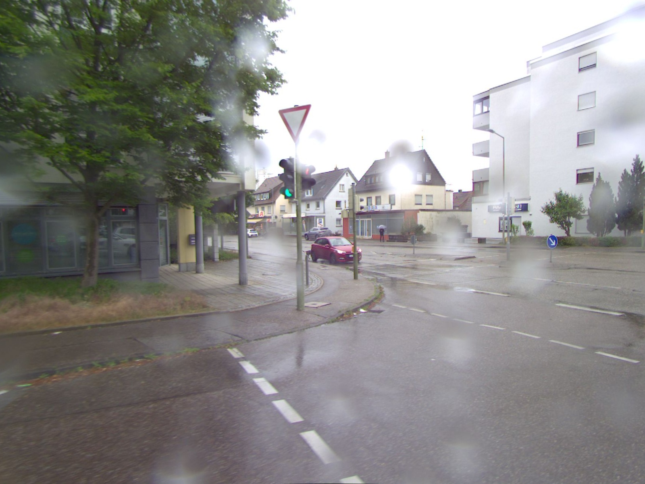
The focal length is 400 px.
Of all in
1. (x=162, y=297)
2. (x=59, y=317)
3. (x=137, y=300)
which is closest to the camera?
(x=59, y=317)

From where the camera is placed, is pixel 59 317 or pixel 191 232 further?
pixel 191 232

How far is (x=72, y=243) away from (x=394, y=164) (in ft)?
147

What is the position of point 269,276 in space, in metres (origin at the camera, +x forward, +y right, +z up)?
(14.97, -1.97, -1.23)

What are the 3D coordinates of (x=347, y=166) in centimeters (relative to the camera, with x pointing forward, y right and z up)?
(6469, 409, 1175)

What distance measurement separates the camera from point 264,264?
19.6 meters

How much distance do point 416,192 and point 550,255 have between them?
32.3 m

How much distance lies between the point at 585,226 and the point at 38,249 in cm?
3080

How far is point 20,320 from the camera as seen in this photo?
5749 millimetres

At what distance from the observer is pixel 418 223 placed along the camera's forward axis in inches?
1762

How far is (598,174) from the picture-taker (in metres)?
29.1

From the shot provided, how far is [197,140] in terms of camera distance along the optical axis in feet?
26.4

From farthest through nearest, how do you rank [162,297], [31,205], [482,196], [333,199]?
1. [333,199]
2. [482,196]
3. [31,205]
4. [162,297]

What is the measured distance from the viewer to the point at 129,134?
6.89 meters

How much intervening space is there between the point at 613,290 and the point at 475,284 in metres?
3.65

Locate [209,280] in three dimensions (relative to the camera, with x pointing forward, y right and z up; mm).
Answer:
(13512, -3793, -1233)

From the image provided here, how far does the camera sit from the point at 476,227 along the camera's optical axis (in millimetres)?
38632

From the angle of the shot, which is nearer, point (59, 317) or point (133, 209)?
point (59, 317)

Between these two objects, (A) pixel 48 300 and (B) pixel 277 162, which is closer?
(A) pixel 48 300

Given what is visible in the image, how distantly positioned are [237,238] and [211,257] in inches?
414

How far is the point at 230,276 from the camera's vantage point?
47.7 ft

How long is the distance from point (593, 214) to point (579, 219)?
14.9ft

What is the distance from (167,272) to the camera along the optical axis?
15.4 metres
